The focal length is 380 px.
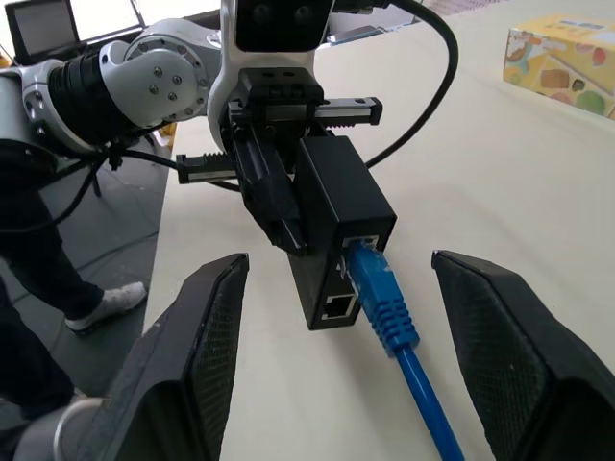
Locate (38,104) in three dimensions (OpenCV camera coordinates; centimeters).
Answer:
(-17.1, -8.1, 24.1)

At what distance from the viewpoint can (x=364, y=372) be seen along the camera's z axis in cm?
20.9

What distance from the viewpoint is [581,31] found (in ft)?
1.177

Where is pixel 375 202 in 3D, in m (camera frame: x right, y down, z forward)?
(0.024, -0.009, 0.127)

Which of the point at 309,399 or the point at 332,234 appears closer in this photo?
the point at 332,234

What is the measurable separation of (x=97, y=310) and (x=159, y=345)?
52.76 inches

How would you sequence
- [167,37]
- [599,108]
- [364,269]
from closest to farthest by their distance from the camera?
1. [364,269]
2. [167,37]
3. [599,108]

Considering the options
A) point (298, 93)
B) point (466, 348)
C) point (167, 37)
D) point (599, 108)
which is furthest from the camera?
point (599, 108)

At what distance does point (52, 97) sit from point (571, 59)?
1.436ft

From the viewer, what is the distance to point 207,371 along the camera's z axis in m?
0.065

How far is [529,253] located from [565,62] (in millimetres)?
230

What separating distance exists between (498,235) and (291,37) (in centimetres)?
19.5

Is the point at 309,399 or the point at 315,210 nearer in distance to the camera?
the point at 315,210

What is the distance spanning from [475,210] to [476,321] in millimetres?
235

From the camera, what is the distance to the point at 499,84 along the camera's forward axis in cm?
44.7

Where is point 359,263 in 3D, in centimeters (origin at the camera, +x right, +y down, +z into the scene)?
(1.8, 1.1, 12.1)

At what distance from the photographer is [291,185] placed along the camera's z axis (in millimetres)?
153

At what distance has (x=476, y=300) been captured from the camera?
8.0cm

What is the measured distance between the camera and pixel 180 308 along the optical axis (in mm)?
71

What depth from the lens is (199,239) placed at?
32.4 cm

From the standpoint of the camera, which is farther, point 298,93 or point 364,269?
point 298,93

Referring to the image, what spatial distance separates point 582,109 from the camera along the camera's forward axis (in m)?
0.363
